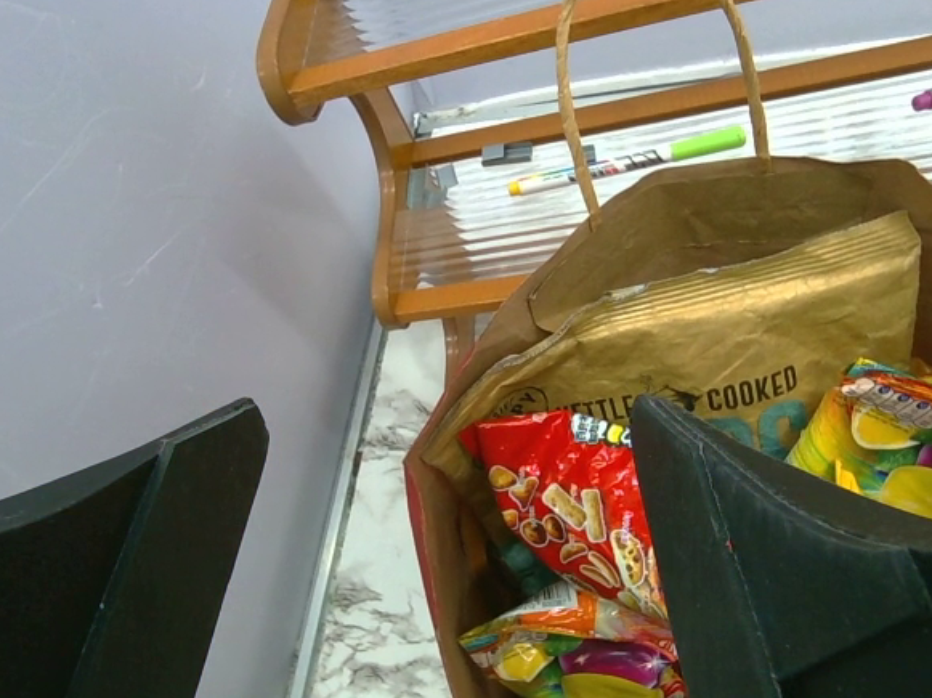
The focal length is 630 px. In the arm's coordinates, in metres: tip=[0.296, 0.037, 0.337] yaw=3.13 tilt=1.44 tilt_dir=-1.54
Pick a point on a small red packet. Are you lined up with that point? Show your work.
Small red packet: pixel (562, 466)
Spot straight below the gripper: (546, 533)
Error right in the image ≈ 0.010 m
Error up in the image ≈ 0.022 m
Image right, in the arm's axes = (cos(yaw), sin(yaw)) = (cos(3.13), sin(3.13)) = (-1.000, 0.012)
Image up, in the arm's axes = (-sin(yaw), cos(yaw)) = (-0.012, -1.000)
Move = error right × image right + error up × image up = 0.010 × (-1.000, 0.012) + 0.022 × (-0.012, -1.000) = (-0.010, -0.022) m
Target = tip + move = (0.296, 0.037) + (-0.010, -0.022) = (0.286, 0.015) m
Distance to move = √((-0.010)² + (-0.022)²) = 0.024 m
Lined up (within 0.02 m)? 0.024 ≥ 0.02, so no
